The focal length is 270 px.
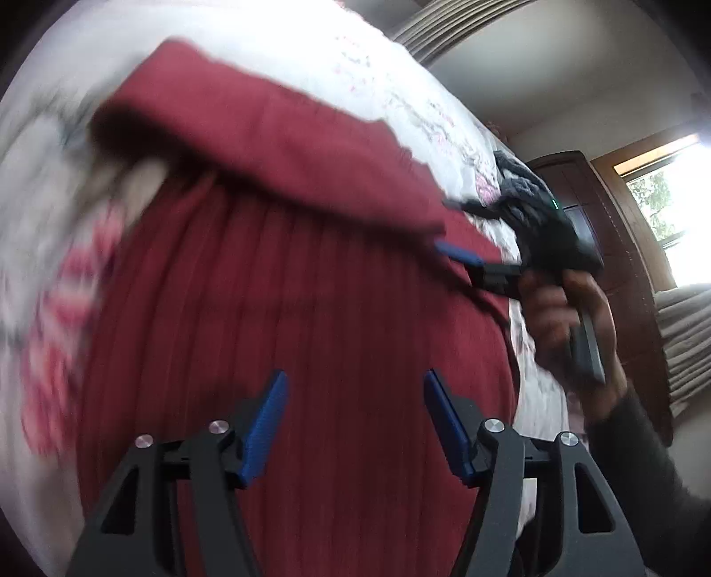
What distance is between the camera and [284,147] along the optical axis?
0.602 feet

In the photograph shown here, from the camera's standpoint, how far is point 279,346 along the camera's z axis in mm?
136

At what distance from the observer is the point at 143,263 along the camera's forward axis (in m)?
0.093

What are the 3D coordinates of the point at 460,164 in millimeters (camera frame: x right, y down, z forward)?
(255, -335, 562)

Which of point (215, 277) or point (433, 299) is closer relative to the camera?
point (215, 277)

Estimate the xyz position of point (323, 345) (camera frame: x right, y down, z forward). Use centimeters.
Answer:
(-1.8, 2.5, 15.6)

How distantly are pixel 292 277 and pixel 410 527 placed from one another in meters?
0.203

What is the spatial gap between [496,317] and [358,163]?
0.270 meters

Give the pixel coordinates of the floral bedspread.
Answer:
(40, 249)

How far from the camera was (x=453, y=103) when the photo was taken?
852mm

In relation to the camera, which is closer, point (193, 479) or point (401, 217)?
point (193, 479)

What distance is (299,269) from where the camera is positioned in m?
0.161

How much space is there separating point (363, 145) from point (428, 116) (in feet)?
1.489

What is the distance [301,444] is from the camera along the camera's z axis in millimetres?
126

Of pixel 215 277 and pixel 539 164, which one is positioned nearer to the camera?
pixel 215 277

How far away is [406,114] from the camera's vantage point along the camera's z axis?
48.3 cm

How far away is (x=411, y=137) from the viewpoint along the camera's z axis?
1.429ft

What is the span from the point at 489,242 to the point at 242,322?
43.9 cm
